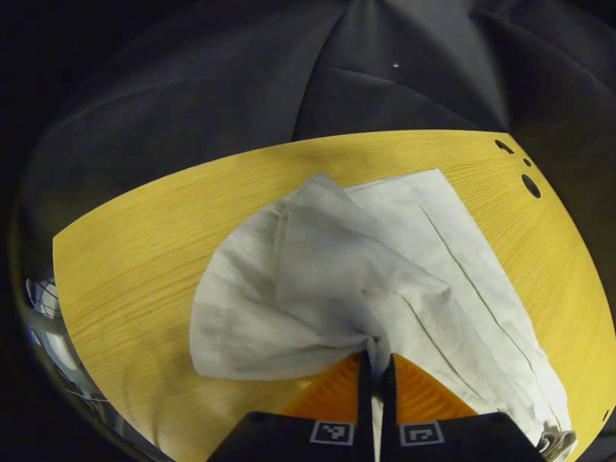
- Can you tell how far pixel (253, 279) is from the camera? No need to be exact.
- About 15 cm.
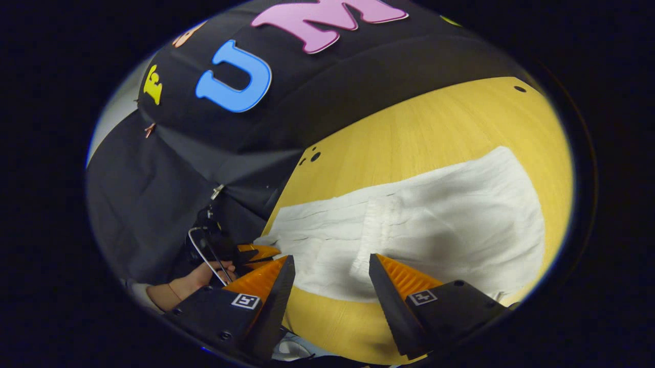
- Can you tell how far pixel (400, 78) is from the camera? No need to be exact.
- About 37 cm.
